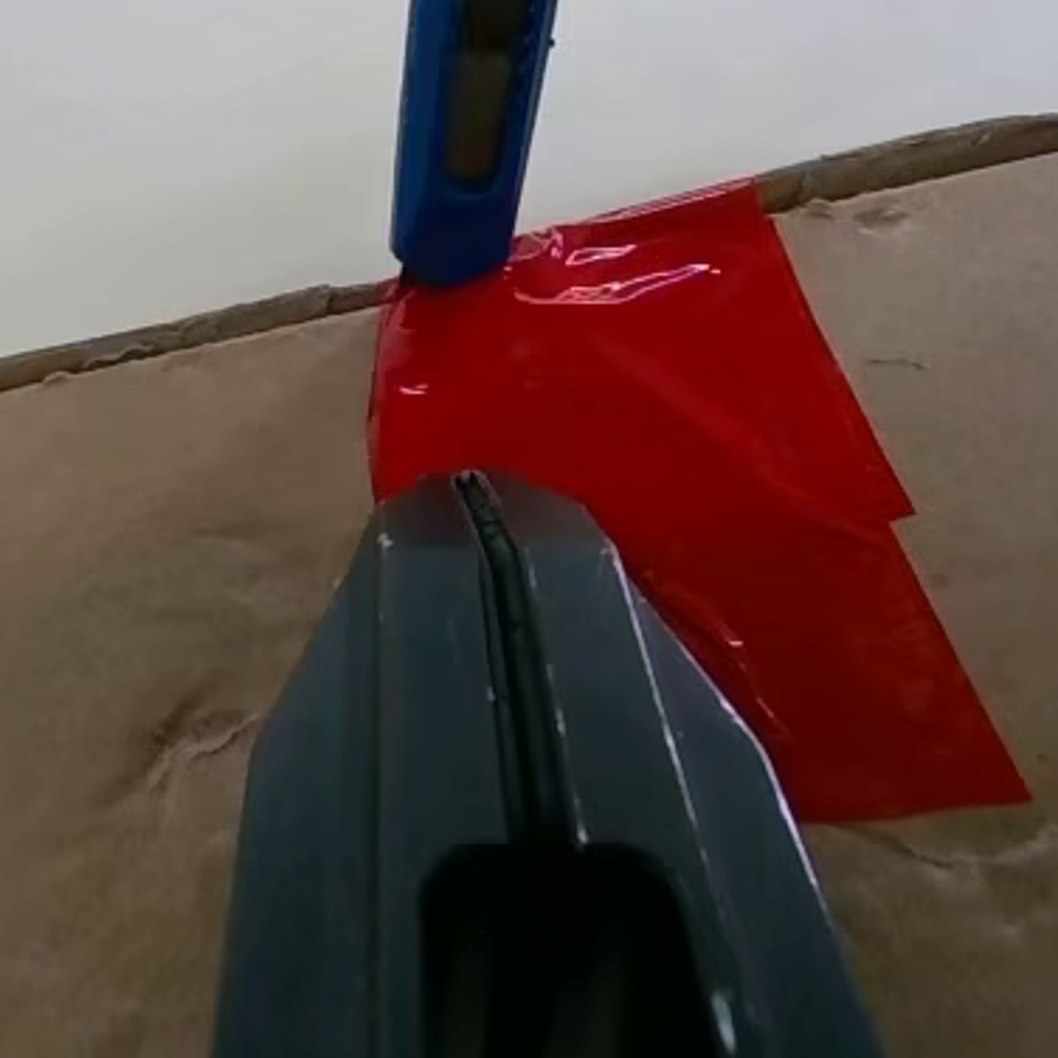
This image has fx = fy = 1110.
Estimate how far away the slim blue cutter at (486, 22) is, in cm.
10.2
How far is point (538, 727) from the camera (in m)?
0.060
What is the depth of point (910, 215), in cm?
12.1
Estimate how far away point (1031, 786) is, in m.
0.081
